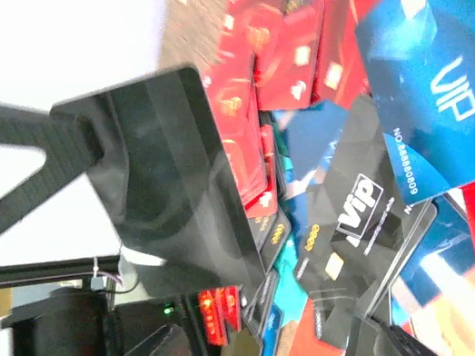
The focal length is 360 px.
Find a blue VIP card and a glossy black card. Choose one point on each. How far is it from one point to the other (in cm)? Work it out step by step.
Blue VIP card: at (469, 109), depth ≈ 11.8 cm
Glossy black card: at (163, 182), depth ≈ 12.4 cm
Gap in the image plane ≈ 10.7 cm
Depth gap = 12.4 - 11.8 = 0.6 cm
Straight-line distance = √(gap in the image plane² + depth gap²) = √(10.7² + 0.6²) = 10.7 cm
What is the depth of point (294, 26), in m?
0.196
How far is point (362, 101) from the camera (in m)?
0.155
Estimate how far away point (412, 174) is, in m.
0.133
